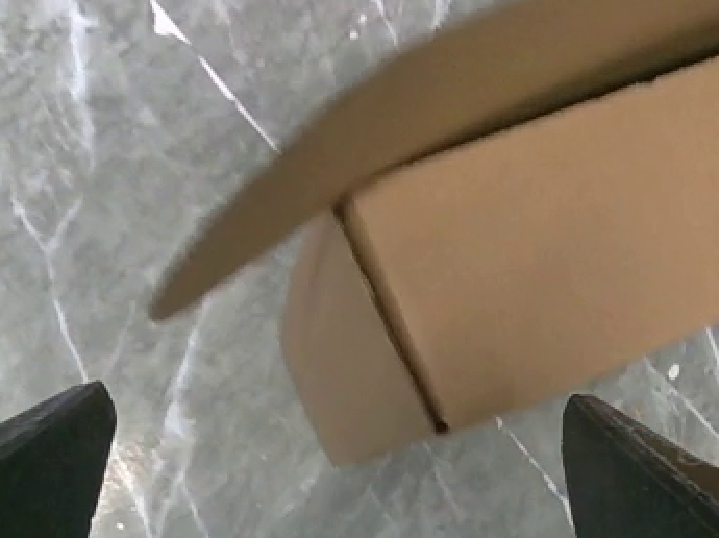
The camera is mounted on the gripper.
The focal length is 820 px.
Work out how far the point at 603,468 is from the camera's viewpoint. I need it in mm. 124 millimeters
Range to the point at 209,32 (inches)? 15.6 inches
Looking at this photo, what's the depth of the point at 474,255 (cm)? 18.8 centimeters
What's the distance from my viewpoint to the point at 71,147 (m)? 0.370 meters
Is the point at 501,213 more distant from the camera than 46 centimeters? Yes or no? no
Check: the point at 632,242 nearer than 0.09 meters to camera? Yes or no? no
